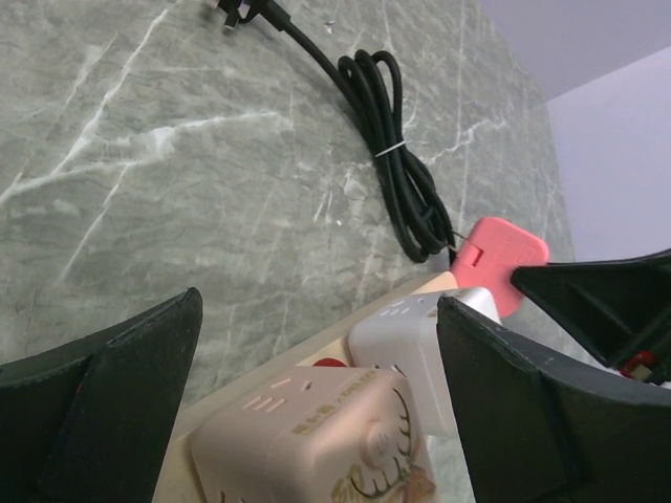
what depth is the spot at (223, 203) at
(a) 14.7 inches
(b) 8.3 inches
(b) 8.3 inches

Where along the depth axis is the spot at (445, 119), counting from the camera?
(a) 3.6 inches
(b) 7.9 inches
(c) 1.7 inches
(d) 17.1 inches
(d) 17.1 inches

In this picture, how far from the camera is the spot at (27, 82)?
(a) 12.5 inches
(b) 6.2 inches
(b) 6.2 inches

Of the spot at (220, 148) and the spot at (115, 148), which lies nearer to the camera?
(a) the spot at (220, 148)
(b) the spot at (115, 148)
(b) the spot at (115, 148)

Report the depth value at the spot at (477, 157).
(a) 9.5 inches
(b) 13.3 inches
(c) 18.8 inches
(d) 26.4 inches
(c) 18.8 inches

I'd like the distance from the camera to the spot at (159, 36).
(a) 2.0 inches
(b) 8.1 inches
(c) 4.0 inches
(b) 8.1 inches

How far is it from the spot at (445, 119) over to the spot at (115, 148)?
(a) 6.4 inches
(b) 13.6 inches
(b) 13.6 inches

